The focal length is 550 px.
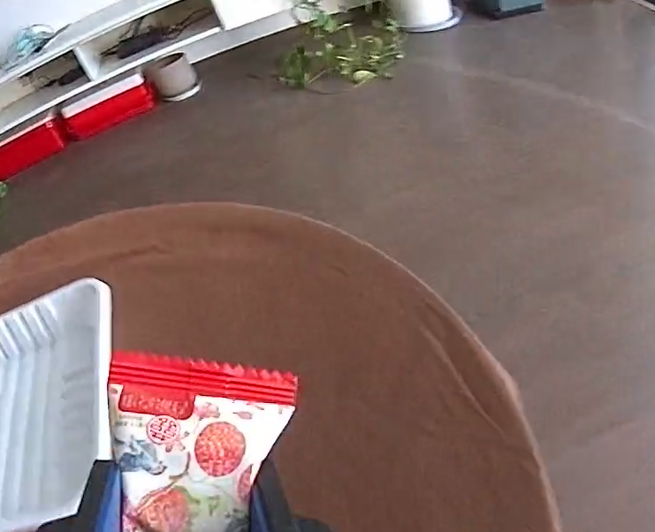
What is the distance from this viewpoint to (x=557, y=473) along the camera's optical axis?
2.344 feet

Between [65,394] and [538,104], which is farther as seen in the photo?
[538,104]

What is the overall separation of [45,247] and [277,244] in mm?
254

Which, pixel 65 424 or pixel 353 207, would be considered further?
pixel 353 207

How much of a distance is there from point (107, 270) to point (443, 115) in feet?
4.149

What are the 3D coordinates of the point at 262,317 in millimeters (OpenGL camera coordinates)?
(-42, -34, -355)

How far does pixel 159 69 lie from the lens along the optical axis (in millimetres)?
1949

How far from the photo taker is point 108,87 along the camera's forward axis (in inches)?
76.04

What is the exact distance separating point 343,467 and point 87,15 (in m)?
2.184

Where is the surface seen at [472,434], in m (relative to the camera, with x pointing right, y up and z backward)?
(0.077, -0.082, -0.263)

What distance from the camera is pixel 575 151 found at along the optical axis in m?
1.263

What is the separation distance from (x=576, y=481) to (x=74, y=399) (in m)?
0.693

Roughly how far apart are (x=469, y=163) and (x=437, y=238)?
0.934 ft

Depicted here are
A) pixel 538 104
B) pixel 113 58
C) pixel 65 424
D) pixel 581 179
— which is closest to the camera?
pixel 65 424

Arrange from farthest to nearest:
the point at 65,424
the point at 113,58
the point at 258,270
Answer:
the point at 113,58 > the point at 258,270 > the point at 65,424

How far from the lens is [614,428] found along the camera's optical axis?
0.741 meters

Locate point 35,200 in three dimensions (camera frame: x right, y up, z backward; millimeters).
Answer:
(-1026, 262, -1744)

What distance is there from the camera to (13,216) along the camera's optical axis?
171.8 cm

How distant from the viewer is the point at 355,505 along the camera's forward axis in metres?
0.248

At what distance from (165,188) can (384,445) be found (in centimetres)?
140.9

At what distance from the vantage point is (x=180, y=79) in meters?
1.957

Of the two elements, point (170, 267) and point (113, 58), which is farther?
point (113, 58)

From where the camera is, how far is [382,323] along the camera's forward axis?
0.330 m
